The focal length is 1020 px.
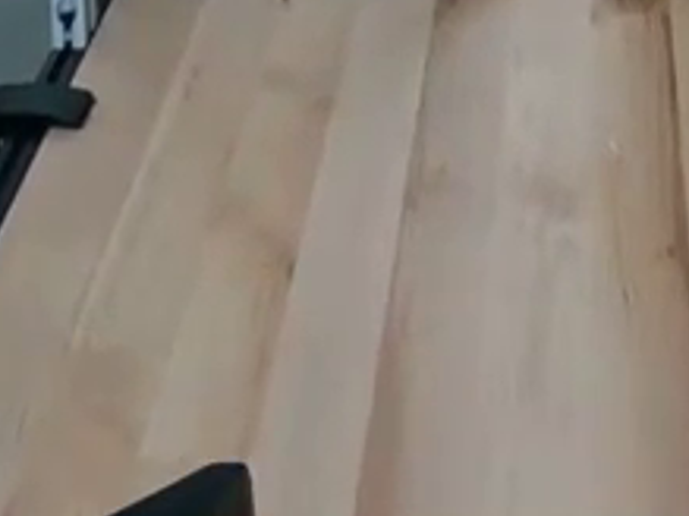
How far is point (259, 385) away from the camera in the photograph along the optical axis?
0.445m

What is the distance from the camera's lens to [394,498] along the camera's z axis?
0.398 meters

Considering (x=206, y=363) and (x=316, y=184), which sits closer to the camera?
(x=206, y=363)

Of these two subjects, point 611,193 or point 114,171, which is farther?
point 114,171

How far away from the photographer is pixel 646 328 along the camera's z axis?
43.4 centimetres

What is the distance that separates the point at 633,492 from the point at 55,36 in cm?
43.0

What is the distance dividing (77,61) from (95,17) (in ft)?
0.123

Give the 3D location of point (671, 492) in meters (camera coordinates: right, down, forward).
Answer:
(0.127, 0.091, 0.379)

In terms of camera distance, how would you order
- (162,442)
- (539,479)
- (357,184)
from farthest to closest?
(357,184), (162,442), (539,479)

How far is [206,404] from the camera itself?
0.443 m

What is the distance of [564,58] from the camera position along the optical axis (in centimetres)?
56.8

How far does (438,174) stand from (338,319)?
10.2cm

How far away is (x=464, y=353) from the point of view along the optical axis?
0.440m

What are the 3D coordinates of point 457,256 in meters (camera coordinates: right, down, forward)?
(0.054, 0.000, 0.478)

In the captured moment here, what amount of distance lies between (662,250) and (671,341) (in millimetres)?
54

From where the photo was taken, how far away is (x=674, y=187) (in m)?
0.489

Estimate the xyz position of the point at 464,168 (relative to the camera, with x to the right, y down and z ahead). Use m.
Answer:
(0.062, -0.045, 0.519)

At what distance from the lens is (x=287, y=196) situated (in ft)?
1.712

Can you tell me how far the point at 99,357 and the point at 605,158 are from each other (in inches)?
10.21

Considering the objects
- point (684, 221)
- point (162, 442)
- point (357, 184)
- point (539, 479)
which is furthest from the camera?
point (357, 184)

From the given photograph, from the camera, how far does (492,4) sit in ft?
2.004

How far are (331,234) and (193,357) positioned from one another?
0.089m

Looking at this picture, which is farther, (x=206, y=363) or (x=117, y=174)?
(x=117, y=174)
